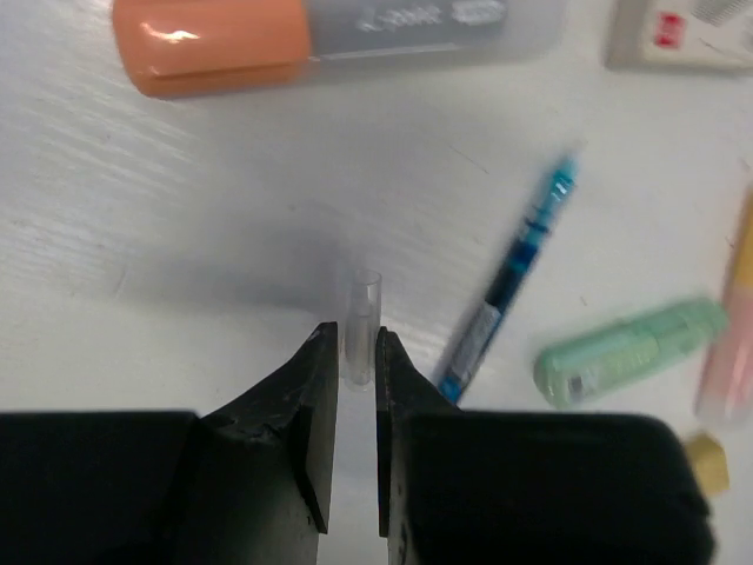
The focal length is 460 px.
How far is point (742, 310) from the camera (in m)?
0.19
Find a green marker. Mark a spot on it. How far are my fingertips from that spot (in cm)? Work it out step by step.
Where the fingertips would meet: at (357, 338), depth ≈ 14.9 cm
Green marker: at (579, 370), depth ≈ 18.0 cm
Ahead = object depth − fingertip depth = 18.0 − 14.9 = 3.1 cm
Right of the fingertips ≈ 8.6 cm
Down from the fingertips ≈ 1.6 cm
Distance = √(ahead² + right² + down²) = √(3.1² + 8.6² + 1.6²) = 9.3 cm
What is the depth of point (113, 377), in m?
0.15
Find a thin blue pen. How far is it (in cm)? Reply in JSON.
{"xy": [472, 347], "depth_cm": 17.4}
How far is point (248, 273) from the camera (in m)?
0.15
